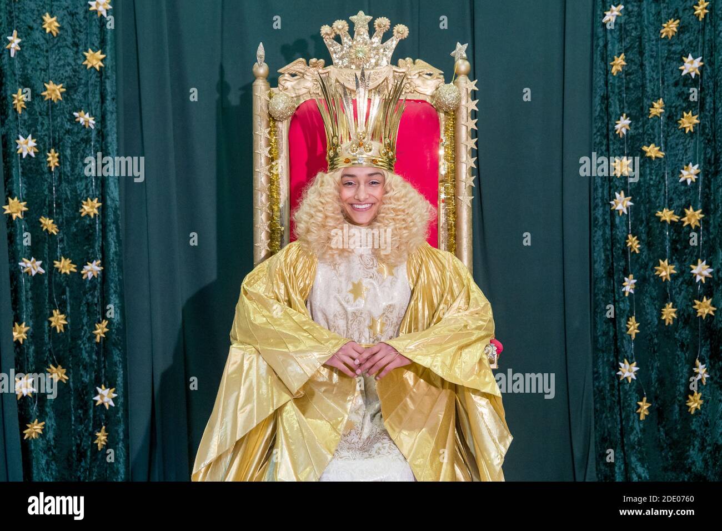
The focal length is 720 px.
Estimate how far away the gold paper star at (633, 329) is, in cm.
322.1
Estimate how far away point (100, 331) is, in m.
3.131
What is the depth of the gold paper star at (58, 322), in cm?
312.3
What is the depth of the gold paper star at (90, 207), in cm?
312.5
